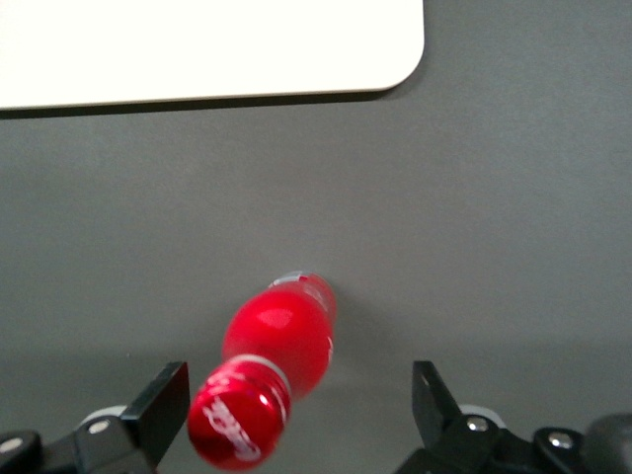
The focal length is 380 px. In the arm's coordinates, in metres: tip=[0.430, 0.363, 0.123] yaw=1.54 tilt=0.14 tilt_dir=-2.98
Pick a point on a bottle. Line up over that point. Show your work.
Bottle: pixel (277, 350)
Going straight down, the gripper lands at: (296, 368)
Error right in the image ≈ -0.005 m
Error up in the image ≈ 0.011 m
Image right, in the arm's axes = (cos(yaw), sin(yaw)) = (cos(1.54), sin(1.54)) = (0.031, 1.000)
Image up, in the arm's axes = (-sin(yaw), cos(yaw)) = (-1.000, 0.031)
Move = error right * image right + error up * image up = -0.005 * (0.031, 1.000) + 0.011 * (-1.000, 0.031) = (-0.011, -0.005) m
New position = tip + move = (0.430, 0.363) + (-0.011, -0.005) = (0.419, 0.358) m
Distance to move = sqrt((-0.011)^2 + (-0.005)^2) = 0.012 m
Lined up already (within 0.02 m)? 0.012 < 0.02, so yes
